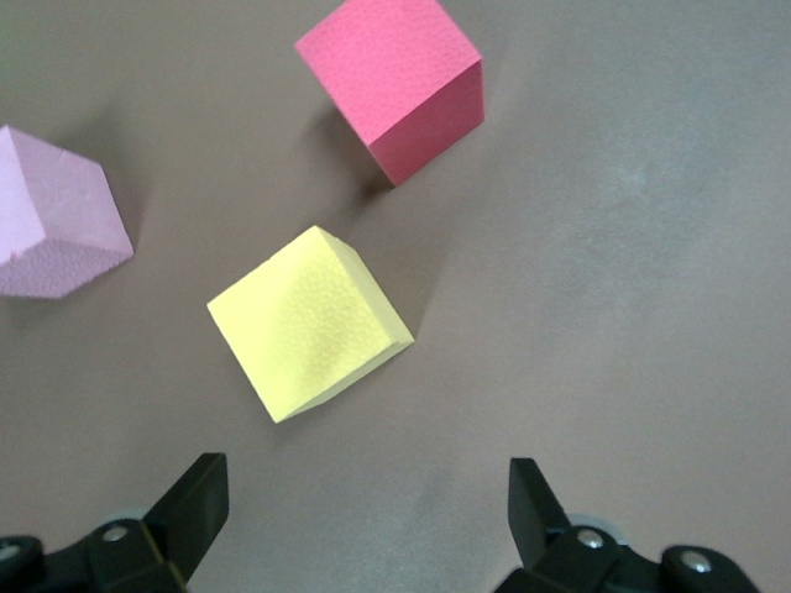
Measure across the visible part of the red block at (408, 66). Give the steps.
Actual size ≈ 6.1 cm
Edge pixels: (342, 115), (459, 30)
Size in pixels = sqrt((459 - 342)^2 + (115 - 30)^2) = 145 px
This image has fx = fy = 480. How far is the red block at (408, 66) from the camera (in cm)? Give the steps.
Depth = focal length * actual size / size in pixels = 480 * 6.1 / 145 = 20.2 cm
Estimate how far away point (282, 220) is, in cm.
27.2
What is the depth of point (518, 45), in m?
0.26
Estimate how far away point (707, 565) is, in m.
0.09
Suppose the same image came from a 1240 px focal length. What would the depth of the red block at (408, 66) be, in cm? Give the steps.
Depth = focal length * actual size / size in pixels = 1240 * 6.1 / 145 = 52.2 cm
